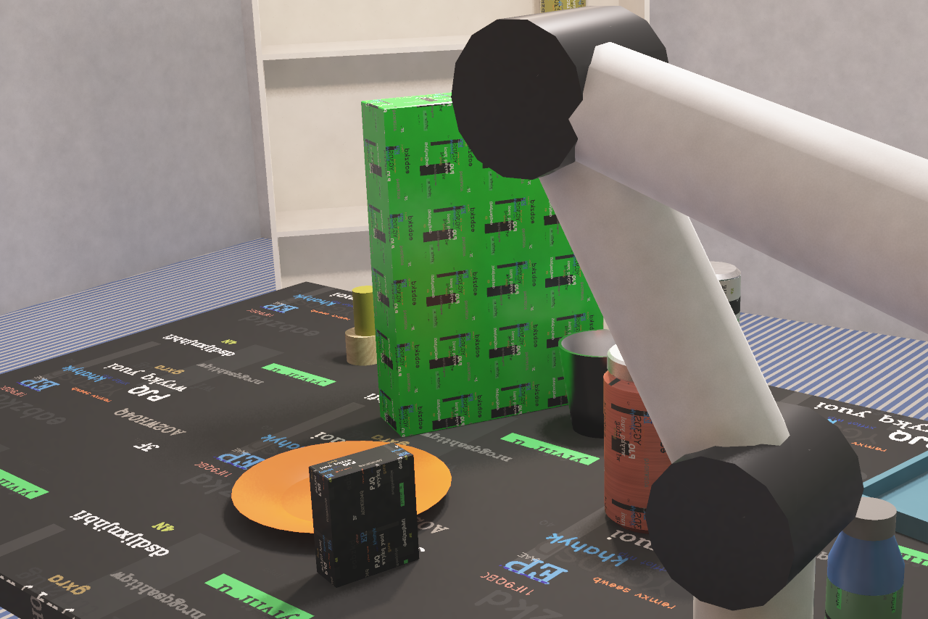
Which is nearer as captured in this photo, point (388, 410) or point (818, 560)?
point (818, 560)

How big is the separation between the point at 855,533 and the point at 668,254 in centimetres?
20.4

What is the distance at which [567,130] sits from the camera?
0.653m

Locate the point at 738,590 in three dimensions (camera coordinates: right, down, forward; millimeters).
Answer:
(140, 143, 660)

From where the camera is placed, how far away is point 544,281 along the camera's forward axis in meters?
1.169

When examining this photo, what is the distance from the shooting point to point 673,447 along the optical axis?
0.681 m

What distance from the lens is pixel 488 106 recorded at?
67.9 cm

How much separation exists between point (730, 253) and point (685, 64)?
579 mm

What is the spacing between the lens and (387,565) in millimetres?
918

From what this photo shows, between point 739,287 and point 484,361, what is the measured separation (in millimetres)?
234

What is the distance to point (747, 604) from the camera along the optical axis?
0.659 metres

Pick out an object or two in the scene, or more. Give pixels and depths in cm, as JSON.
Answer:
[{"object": "cylinder", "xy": [363, 311], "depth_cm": 133.0}]

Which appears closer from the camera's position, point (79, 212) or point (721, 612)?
point (721, 612)

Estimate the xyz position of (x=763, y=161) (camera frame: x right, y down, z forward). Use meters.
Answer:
(0.128, -0.063, 0.554)

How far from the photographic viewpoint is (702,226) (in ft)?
12.974

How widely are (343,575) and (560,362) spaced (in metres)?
0.371

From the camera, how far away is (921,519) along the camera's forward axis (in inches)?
36.50

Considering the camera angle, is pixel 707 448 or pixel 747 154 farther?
pixel 707 448
